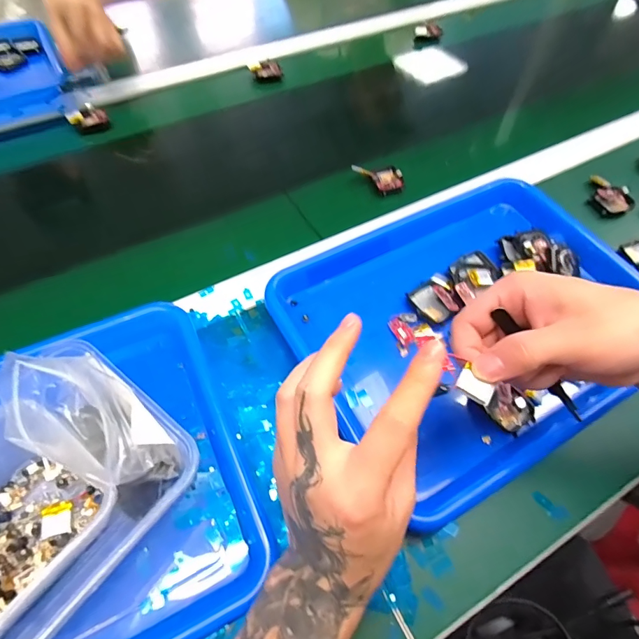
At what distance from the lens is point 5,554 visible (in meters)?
0.264

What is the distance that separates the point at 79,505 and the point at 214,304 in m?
0.196

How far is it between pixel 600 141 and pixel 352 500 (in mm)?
1148

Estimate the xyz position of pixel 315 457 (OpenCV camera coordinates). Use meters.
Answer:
(-0.002, 0.068, 0.194)

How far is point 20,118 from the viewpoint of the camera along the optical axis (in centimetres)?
55.4

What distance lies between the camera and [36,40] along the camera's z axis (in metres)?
0.607

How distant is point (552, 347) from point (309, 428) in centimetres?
13.6

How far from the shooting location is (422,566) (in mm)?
282

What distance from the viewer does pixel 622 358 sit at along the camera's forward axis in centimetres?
21.1

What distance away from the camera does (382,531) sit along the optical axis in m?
0.195

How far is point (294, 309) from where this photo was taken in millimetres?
380

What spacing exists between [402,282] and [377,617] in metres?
0.281

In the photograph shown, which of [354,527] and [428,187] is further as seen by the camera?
[428,187]

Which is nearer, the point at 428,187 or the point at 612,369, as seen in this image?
the point at 612,369

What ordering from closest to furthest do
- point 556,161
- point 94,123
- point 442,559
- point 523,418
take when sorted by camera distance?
point 442,559 → point 523,418 → point 94,123 → point 556,161

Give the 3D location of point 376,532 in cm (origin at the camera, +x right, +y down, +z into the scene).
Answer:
(2.8, 10.4, 19.2)

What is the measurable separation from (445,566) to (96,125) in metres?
0.653

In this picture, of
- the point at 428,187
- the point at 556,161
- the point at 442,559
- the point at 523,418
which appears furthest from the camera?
the point at 428,187

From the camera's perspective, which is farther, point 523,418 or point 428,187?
point 428,187

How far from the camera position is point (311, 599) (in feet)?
0.694

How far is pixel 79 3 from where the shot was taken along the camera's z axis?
50.2cm

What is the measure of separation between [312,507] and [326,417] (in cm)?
4.5

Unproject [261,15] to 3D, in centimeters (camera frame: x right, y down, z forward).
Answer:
(-32.6, -171.9, 223.1)
